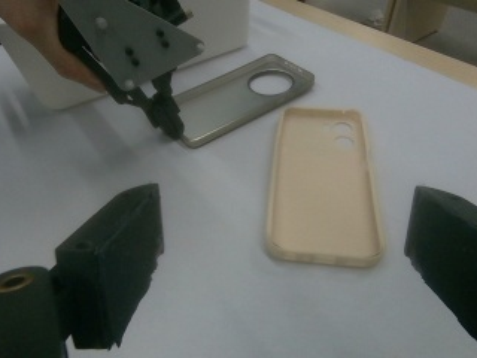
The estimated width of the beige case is 8.3 cm.
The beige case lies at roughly 26.5 cm from the camera.
